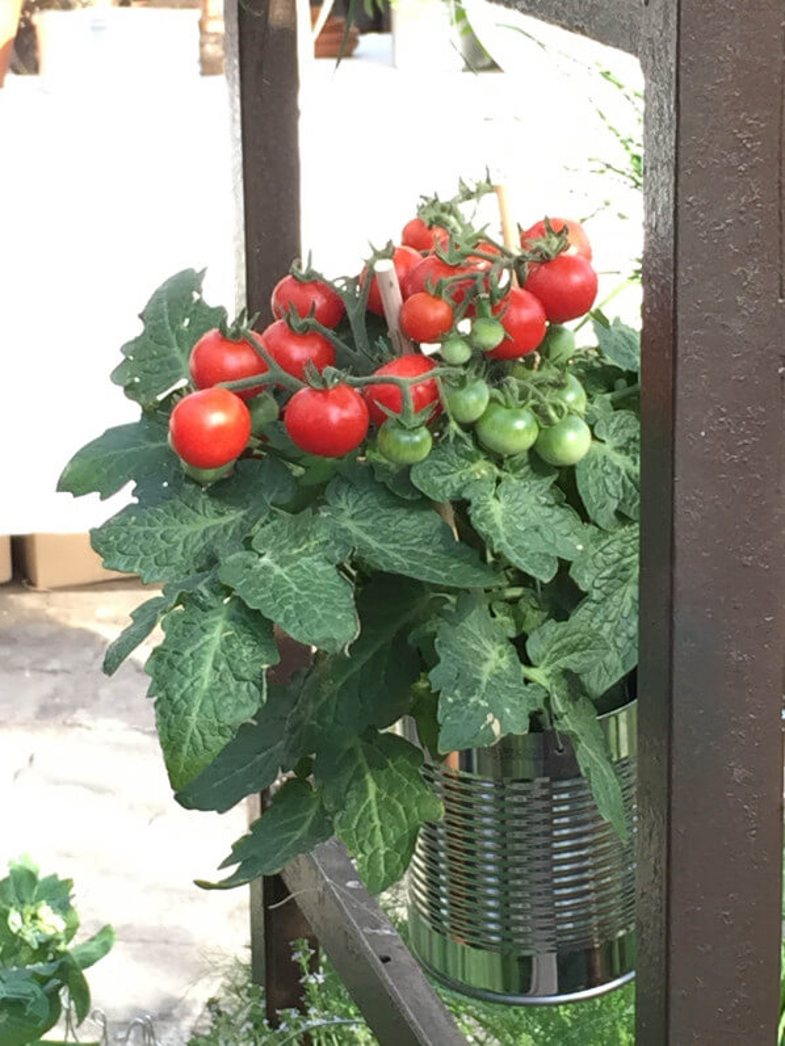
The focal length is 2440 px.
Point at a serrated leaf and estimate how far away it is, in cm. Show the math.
Pixel: (208, 681)
Edge pixels: (172, 786), (234, 597)
Apparent size = sqrt((234 - 172)^2 + (786 - 597)^2) = 199 px
True size: about 8.7 cm
Depth = focal length * true size / apparent size = 2440 * 8.7 / 199 = 106.7 cm
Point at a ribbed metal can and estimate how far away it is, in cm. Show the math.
Pixel: (527, 873)
Edge pixels: (508, 1002), (545, 731)
Apparent size = sqrt((545 - 508)^2 + (1002 - 731)^2) = 274 px
True size: about 13.4 cm
Depth = focal length * true size / apparent size = 2440 * 13.4 / 274 = 119.3 cm
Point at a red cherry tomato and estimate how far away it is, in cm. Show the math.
Pixel: (327, 420)
Edge pixels: (284, 421), (368, 419)
Apparent size = sqrt((368 - 284)^2 + (421 - 419)^2) = 84 px
True size: about 3.8 cm
Depth = focal length * true size / apparent size = 2440 * 3.8 / 84 = 110.4 cm
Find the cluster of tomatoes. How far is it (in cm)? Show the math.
Pixel: (414, 383)
Edge pixels: (173, 415), (591, 305)
Apparent size = sqrt((591 - 173)^2 + (415 - 305)^2) = 432 px
True size: about 19.7 cm
Depth = focal length * true size / apparent size = 2440 * 19.7 / 432 = 111.3 cm
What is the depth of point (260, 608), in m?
1.059
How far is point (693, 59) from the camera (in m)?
0.851
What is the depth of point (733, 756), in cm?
90.7
